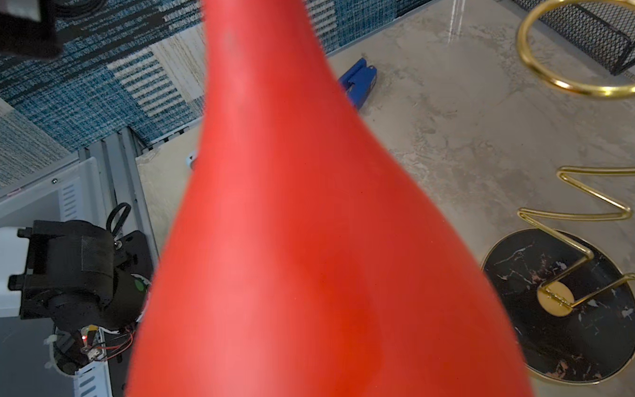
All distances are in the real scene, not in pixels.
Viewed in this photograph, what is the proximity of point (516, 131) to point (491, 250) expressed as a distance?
19.5cm

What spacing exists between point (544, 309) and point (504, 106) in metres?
0.291

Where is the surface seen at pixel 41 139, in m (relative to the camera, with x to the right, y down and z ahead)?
(-0.445, -0.088, 0.563)

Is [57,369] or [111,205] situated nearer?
[57,369]

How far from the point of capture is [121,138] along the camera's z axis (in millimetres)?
603

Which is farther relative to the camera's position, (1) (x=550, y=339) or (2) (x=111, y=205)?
(2) (x=111, y=205)

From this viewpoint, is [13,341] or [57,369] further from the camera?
[13,341]

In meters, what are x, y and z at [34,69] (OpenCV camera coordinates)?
(-0.400, -0.171, 0.497)

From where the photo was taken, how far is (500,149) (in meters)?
0.434

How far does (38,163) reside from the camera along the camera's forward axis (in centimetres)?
58.9

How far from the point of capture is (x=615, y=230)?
1.148 ft

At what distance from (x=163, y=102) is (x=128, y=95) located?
0.053 m

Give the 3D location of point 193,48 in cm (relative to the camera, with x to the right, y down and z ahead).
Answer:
(-20.6, -23.5, 56.8)

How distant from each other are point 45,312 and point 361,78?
1.552 feet

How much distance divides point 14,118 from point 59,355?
1.123ft

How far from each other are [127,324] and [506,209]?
0.485m

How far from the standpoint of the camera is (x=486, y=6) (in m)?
0.587

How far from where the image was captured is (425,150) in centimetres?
45.8

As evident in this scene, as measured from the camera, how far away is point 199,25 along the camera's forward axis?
21.56 inches

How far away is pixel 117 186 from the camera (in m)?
0.546

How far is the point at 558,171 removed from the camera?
15.26 inches

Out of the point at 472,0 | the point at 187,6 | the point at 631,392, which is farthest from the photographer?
the point at 472,0

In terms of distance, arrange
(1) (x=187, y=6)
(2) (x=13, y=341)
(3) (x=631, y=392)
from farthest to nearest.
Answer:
(1) (x=187, y=6) > (2) (x=13, y=341) > (3) (x=631, y=392)
